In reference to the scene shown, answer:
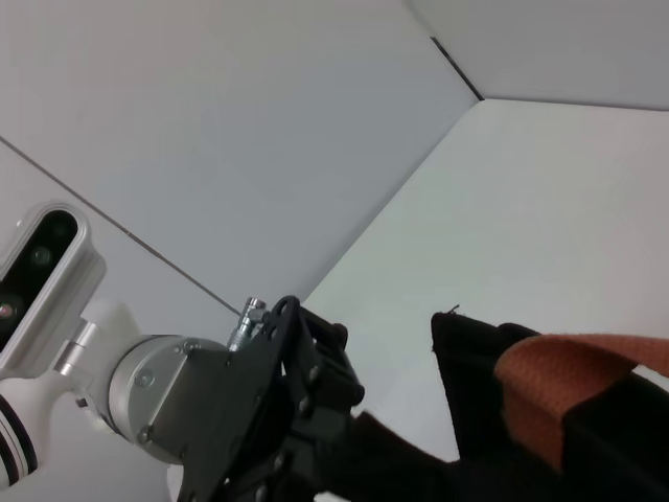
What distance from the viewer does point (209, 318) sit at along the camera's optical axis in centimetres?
78.0

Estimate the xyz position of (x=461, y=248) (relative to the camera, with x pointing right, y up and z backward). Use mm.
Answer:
(118, 4, -622)

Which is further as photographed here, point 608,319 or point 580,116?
point 580,116

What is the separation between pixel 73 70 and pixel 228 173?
190 mm

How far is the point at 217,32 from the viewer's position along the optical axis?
0.688 meters

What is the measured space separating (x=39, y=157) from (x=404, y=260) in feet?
1.290

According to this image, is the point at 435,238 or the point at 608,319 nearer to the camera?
the point at 608,319

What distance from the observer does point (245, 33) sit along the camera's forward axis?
0.699 meters

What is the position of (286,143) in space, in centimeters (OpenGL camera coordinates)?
(-6.5, 13.0, -75.3)

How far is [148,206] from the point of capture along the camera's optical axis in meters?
0.714

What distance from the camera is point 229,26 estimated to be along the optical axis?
0.690 meters

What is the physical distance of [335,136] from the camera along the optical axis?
2.537 feet

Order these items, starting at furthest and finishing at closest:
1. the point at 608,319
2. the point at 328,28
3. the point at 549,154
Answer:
1. the point at 328,28
2. the point at 549,154
3. the point at 608,319

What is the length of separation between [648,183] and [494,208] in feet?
0.495

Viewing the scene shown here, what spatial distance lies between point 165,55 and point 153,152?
0.337ft

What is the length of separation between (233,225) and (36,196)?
0.212m

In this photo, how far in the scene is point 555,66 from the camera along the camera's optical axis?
2.085ft

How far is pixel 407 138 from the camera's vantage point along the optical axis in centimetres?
81.0

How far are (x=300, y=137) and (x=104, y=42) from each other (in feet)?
0.765

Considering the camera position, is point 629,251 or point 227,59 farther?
point 227,59

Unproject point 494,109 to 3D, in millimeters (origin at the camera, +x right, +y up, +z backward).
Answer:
(181, 169, -750)

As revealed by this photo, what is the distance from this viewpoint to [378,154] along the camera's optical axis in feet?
2.629

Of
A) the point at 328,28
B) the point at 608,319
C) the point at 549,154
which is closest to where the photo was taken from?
the point at 608,319
